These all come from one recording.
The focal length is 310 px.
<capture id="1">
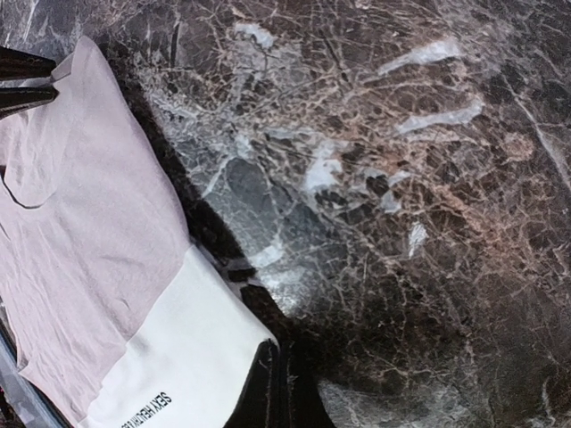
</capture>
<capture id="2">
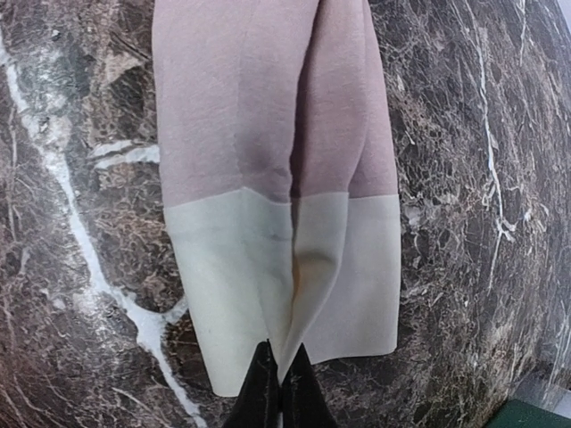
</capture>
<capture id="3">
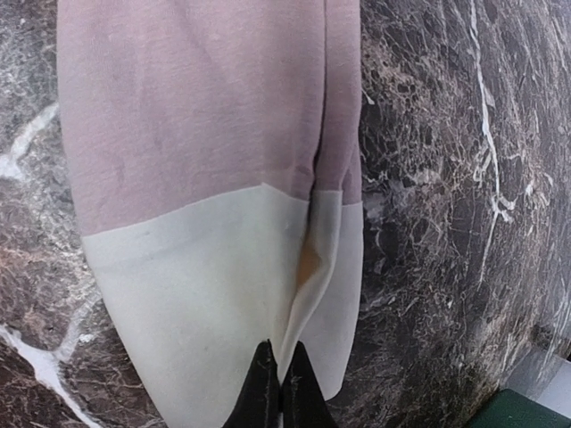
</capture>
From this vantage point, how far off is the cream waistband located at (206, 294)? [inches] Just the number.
3.5
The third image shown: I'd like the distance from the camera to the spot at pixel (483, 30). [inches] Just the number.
4.7
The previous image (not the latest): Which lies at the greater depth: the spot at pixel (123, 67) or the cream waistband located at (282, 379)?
spot at pixel (123, 67)
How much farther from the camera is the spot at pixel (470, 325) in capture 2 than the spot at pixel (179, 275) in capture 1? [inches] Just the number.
2.4
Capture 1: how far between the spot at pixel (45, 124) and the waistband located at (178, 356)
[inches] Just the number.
5.7
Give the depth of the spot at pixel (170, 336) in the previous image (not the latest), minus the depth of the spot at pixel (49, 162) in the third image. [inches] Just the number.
1.6
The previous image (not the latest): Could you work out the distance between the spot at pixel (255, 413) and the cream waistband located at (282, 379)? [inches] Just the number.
0.6
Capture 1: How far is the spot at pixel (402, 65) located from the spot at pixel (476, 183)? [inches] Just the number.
1.4
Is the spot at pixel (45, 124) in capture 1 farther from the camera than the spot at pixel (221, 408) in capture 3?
Yep.
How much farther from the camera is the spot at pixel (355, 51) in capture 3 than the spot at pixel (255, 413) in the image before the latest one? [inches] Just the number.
1.2
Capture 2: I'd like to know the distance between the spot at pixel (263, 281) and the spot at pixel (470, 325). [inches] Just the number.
6.2
